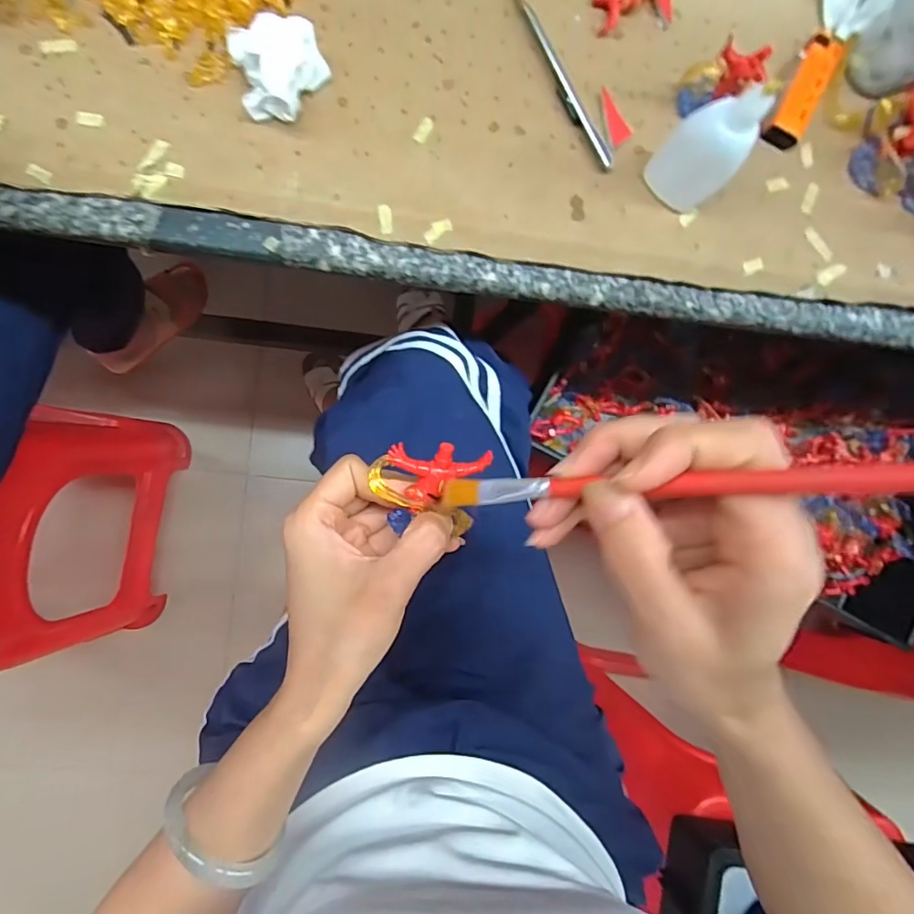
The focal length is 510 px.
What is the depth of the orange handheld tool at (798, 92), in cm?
34.4
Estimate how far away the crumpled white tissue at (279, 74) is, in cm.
31.3
